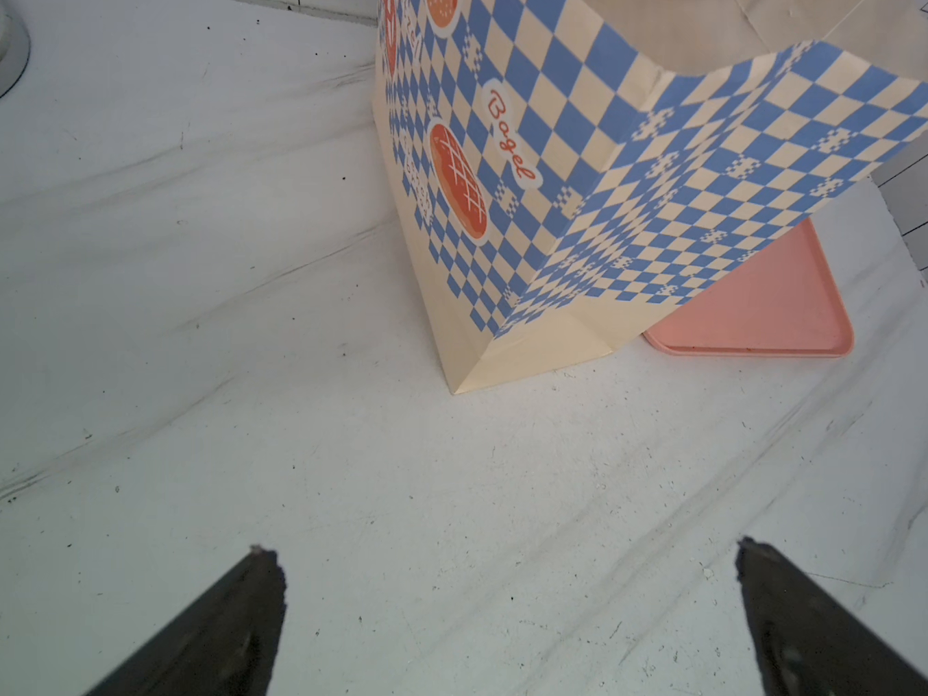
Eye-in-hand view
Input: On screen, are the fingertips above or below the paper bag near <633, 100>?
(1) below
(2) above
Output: 1
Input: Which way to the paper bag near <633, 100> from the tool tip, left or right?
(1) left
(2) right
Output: 2
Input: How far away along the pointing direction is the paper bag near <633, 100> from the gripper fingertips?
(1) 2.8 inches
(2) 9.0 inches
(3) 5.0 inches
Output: 1
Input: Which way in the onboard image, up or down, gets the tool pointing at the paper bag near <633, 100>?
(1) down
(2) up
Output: 2
